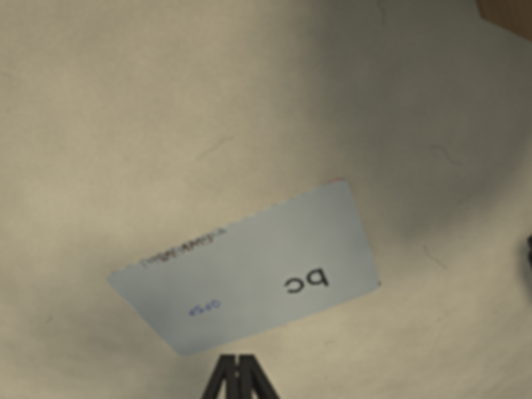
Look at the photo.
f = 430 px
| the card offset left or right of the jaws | Right: 0.008 metres |
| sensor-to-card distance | 0.143 metres |
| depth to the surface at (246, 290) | 0.148 metres |
